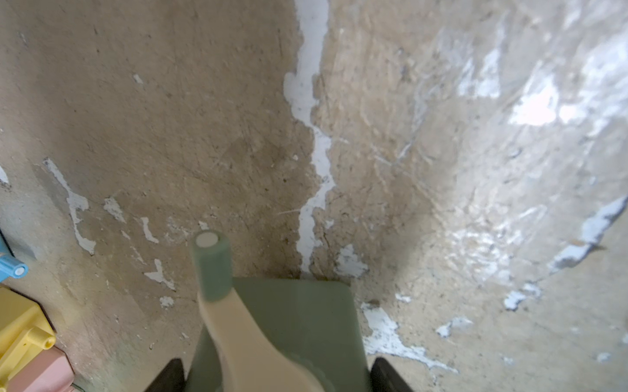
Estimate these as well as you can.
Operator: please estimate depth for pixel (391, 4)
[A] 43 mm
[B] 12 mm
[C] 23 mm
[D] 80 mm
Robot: D
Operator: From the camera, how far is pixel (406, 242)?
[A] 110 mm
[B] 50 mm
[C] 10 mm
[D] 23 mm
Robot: A
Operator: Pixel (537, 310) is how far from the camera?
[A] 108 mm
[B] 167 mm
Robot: A
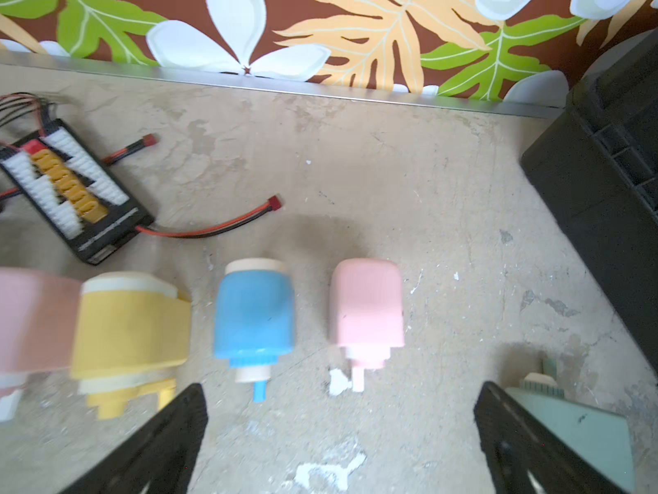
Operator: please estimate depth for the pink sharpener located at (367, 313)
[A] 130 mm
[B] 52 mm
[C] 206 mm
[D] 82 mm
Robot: C
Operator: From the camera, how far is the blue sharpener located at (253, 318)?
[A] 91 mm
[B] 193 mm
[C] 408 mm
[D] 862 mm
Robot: B
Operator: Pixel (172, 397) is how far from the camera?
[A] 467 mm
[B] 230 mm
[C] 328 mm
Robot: B
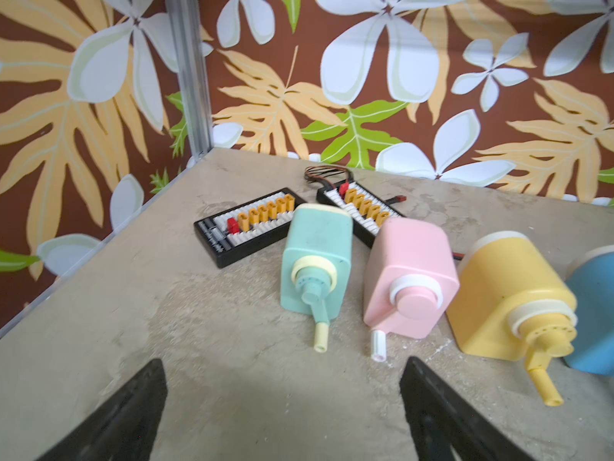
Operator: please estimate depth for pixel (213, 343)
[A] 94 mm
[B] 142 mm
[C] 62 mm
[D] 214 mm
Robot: D
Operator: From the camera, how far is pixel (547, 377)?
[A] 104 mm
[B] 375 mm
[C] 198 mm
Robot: C
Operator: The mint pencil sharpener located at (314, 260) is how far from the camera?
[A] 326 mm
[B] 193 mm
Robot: B
